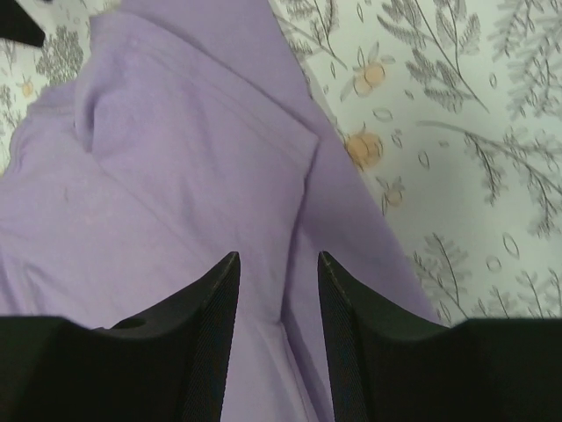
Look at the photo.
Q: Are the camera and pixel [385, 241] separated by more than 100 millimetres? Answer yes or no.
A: yes
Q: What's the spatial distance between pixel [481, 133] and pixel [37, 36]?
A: roughly 240 millimetres
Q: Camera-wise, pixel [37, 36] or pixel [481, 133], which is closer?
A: The closer one is pixel [481, 133].
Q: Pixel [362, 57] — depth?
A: The camera is 179 millimetres from pixel [362, 57].
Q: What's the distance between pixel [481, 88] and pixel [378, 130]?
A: Approximately 49 millimetres.
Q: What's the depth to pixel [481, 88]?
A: It's 157 millimetres away.
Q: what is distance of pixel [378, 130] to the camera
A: Somewhere near 178 millimetres.
